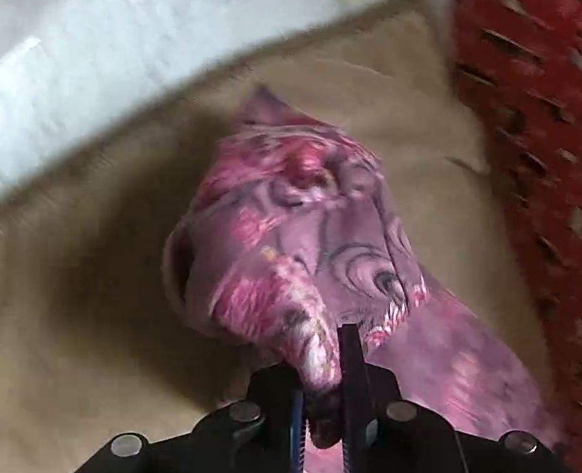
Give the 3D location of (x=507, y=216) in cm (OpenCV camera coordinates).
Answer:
(16.9, -1.6, 27.0)

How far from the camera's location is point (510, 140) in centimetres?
27.8

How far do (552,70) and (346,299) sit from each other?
250mm

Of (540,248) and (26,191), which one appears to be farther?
(540,248)

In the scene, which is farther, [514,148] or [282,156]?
[514,148]

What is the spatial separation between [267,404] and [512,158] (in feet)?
0.97

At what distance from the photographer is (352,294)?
13.1 centimetres

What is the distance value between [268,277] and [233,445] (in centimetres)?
4.9

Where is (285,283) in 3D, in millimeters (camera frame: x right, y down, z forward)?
(-2, 13, 105)

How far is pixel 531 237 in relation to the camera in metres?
0.30

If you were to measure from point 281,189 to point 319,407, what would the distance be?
6.7 centimetres

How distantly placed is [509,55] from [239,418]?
0.30 meters

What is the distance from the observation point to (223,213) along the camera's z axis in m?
0.12

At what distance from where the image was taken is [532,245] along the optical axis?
0.30 meters

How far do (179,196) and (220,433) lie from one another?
4.76 inches

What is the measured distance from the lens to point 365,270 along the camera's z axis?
136 mm

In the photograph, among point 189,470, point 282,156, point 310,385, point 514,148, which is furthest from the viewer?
point 514,148

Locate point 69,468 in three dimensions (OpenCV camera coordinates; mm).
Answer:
(-101, 101, 129)

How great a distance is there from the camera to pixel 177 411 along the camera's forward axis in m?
0.16

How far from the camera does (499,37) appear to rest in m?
0.24

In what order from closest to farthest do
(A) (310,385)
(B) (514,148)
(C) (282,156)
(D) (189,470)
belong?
(D) (189,470) < (A) (310,385) < (C) (282,156) < (B) (514,148)

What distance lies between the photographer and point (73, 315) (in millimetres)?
144

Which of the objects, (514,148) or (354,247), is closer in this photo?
(354,247)
